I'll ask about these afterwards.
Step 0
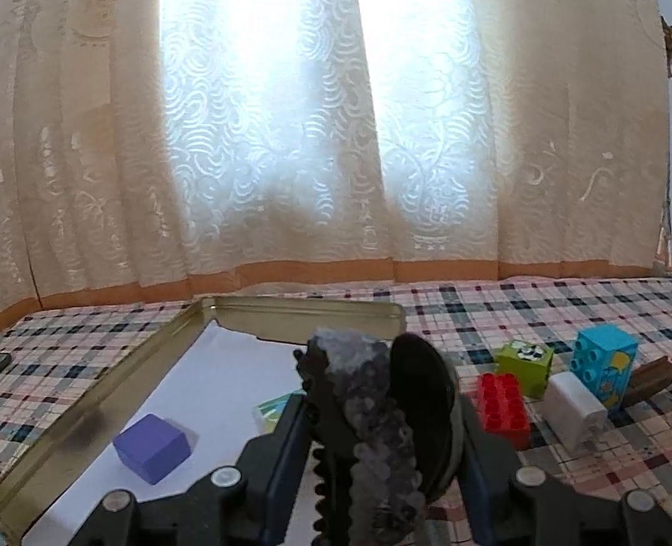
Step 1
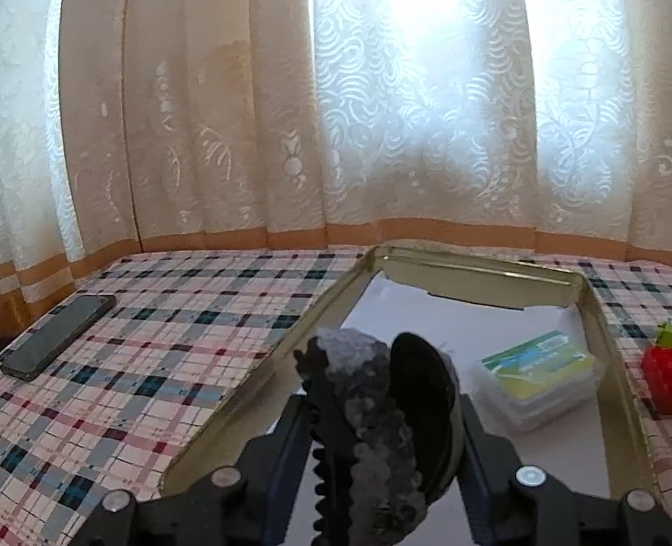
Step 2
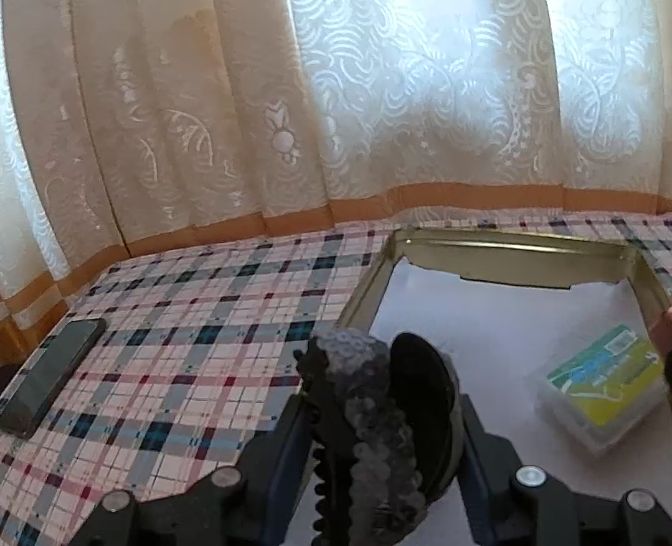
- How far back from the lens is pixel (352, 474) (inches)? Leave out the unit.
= 3.5
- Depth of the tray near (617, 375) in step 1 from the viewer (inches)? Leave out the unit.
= 6.6
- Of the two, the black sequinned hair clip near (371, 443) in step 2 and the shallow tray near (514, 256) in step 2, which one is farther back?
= shallow tray
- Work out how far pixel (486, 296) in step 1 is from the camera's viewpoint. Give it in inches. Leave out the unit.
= 12.9
